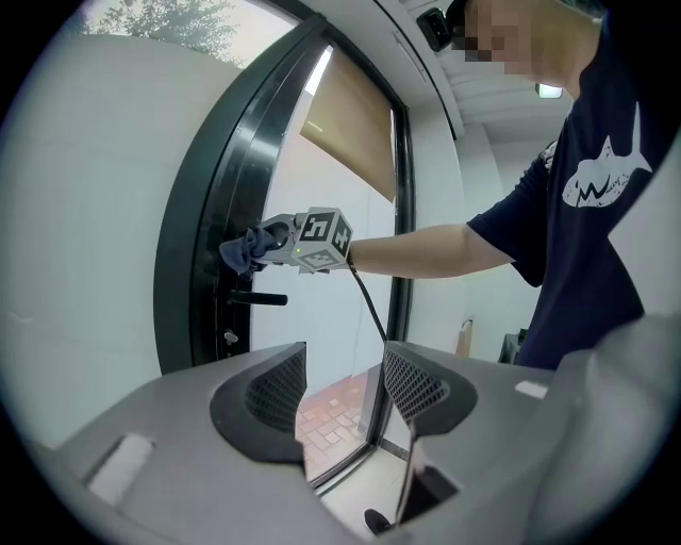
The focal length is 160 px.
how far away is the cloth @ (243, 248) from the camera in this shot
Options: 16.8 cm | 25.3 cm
25.3 cm
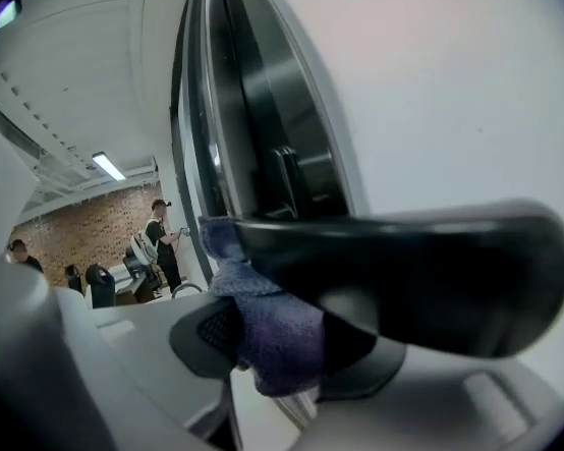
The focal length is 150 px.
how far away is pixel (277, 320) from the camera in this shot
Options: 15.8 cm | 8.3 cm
8.3 cm
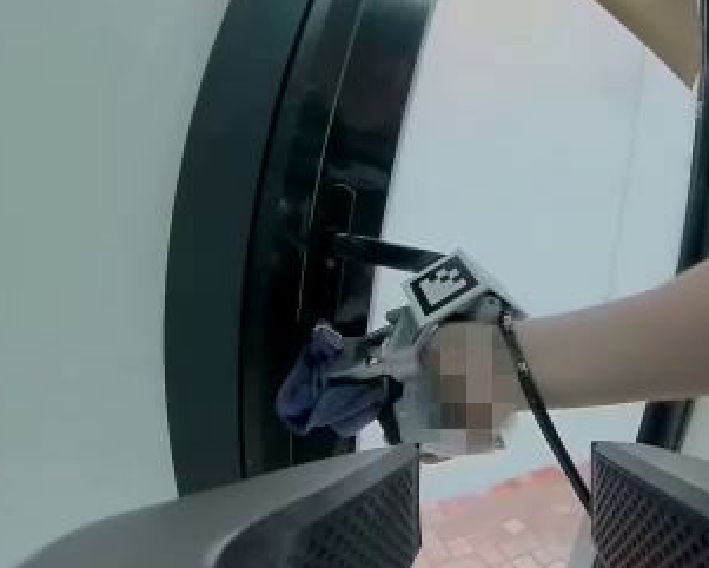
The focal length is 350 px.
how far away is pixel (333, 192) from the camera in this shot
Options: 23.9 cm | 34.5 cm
34.5 cm
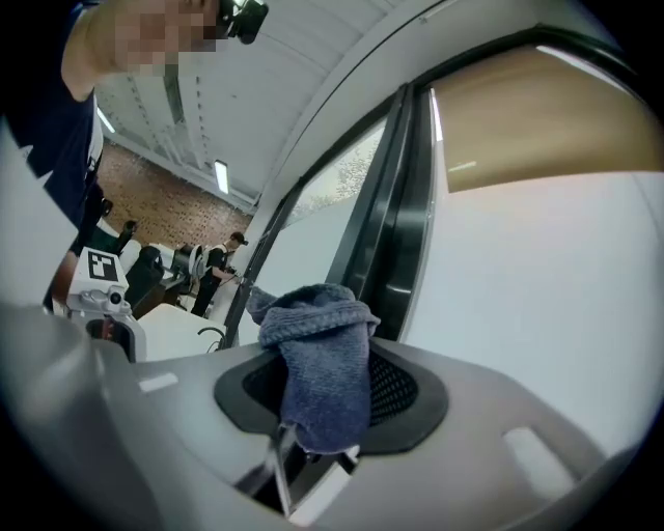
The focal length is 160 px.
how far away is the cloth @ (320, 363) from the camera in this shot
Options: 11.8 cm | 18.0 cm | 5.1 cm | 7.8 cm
7.8 cm
